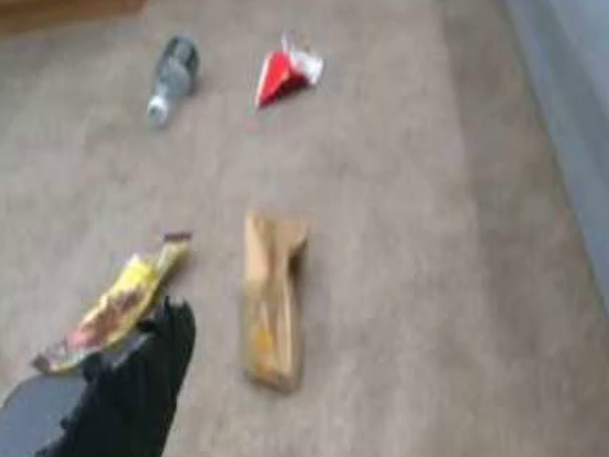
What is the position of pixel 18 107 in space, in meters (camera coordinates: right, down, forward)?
(-0.521, -0.162, 1.394)

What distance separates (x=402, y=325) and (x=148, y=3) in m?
1.177

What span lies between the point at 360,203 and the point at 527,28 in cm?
31.9

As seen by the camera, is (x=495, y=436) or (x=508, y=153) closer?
(x=495, y=436)

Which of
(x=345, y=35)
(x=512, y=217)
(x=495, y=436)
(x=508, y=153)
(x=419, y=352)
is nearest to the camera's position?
(x=495, y=436)

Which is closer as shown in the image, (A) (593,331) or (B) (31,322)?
(A) (593,331)

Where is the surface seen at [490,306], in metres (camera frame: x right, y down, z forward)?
(0.198, 0.062, 0.703)

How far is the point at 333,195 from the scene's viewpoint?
3.064 ft

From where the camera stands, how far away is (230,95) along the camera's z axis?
4.056 feet

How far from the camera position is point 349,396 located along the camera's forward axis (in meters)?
0.659

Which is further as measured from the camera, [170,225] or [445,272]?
[170,225]

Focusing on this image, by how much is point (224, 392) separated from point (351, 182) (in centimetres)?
33.1

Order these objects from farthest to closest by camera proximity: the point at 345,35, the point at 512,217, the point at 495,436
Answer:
the point at 345,35, the point at 512,217, the point at 495,436

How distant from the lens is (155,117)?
3.902ft

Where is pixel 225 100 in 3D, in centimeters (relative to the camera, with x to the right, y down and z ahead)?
(-12.8, -16.1, 123.0)

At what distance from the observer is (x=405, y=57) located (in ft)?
3.953

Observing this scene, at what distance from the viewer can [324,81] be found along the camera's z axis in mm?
1207

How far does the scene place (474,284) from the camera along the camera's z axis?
2.409 ft

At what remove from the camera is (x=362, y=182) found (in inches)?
37.05

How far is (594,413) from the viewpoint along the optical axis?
0.567m

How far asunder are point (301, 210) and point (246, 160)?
166 mm

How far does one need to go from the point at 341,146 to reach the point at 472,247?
0.986 ft

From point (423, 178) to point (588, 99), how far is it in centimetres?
31.1
